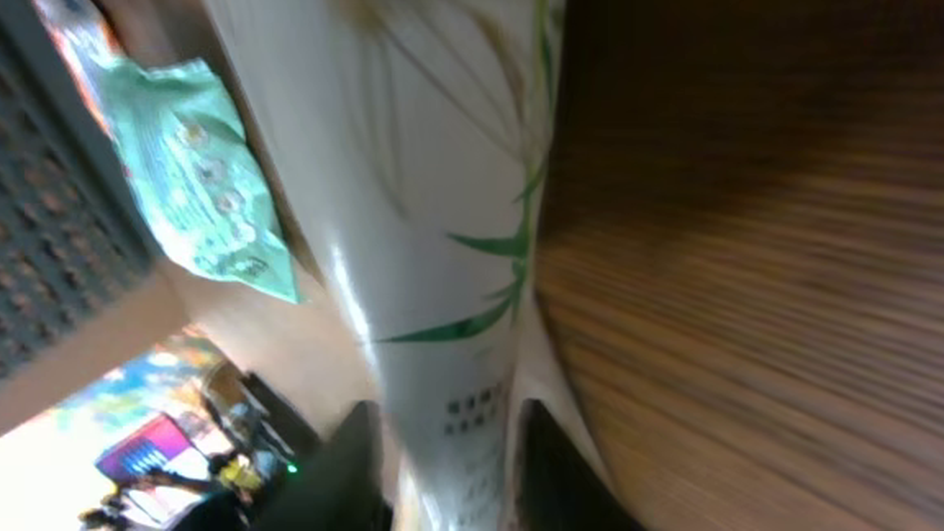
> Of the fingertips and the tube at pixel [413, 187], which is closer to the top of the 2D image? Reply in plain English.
The tube at pixel [413, 187] is closer to the top edge than the fingertips.
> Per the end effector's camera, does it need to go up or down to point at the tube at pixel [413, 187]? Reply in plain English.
Shift up, then it points at the tube at pixel [413, 187].
